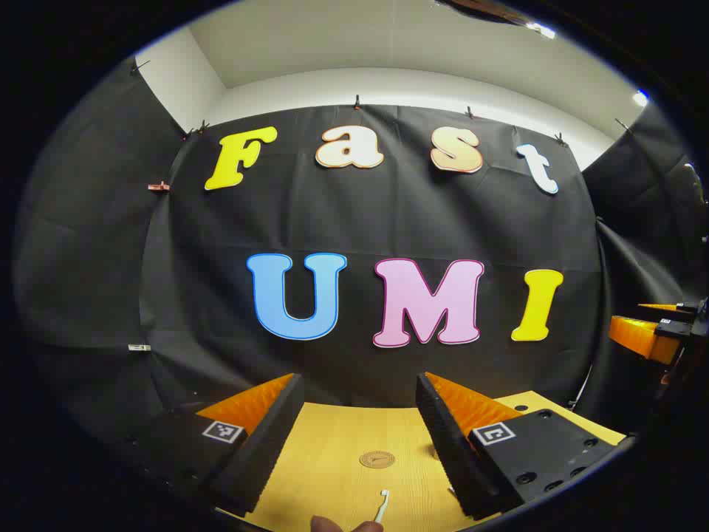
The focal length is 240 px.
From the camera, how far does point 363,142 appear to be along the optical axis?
2.550 ft

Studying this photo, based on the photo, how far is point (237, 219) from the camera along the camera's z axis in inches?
29.72

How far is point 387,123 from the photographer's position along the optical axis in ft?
2.589

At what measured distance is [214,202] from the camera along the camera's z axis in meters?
0.762

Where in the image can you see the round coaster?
(377,459)

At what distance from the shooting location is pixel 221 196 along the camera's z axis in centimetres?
76.3

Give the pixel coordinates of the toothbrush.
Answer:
[382,507]

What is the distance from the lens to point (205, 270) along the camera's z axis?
73.9cm

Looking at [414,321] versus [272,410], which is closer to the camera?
[272,410]

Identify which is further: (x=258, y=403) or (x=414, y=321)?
(x=414, y=321)

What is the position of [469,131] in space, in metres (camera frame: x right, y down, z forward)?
(0.472, -0.645, 0.755)

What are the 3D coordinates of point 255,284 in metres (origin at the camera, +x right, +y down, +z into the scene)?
(-0.330, 0.069, 0.734)

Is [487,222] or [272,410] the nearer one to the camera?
[272,410]

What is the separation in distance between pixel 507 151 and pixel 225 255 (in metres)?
1.191

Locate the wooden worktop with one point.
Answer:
[334, 473]

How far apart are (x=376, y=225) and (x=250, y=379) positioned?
30.85 inches

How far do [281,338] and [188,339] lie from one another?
37.6cm

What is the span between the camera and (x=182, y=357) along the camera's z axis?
2.074 ft

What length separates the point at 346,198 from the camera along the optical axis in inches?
29.75

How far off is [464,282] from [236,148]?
105.6 centimetres
